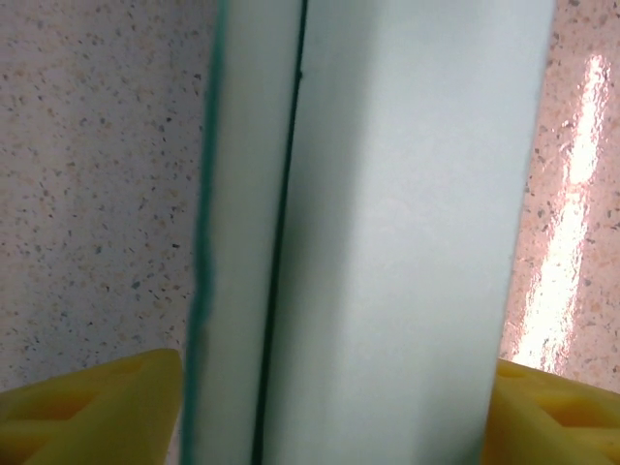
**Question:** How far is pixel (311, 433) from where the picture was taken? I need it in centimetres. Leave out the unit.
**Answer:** 6.2

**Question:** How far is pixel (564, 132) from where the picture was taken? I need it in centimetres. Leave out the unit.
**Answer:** 15.0

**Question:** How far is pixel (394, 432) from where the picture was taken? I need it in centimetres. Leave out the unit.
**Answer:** 6.2

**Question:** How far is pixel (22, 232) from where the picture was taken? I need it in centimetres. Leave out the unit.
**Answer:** 19.4

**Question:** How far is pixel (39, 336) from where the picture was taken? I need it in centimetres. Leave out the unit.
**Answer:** 19.7

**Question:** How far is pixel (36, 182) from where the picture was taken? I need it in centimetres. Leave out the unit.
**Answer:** 19.1

